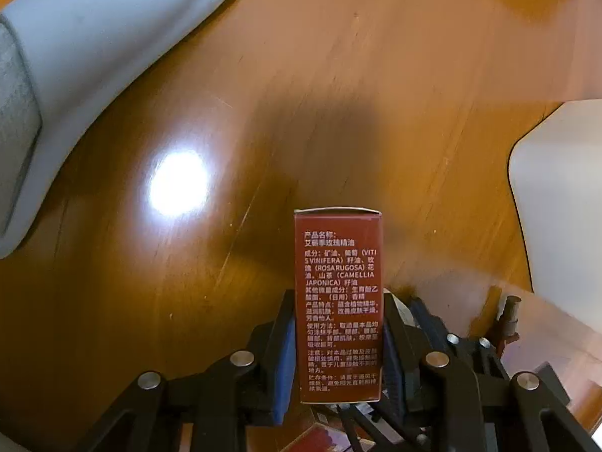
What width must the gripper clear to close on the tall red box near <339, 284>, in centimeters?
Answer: 2.8 cm
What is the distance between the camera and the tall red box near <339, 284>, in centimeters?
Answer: 9.8 cm
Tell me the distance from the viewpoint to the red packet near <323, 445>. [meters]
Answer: 0.263 m
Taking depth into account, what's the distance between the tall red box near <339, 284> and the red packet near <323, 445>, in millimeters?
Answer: 272 mm
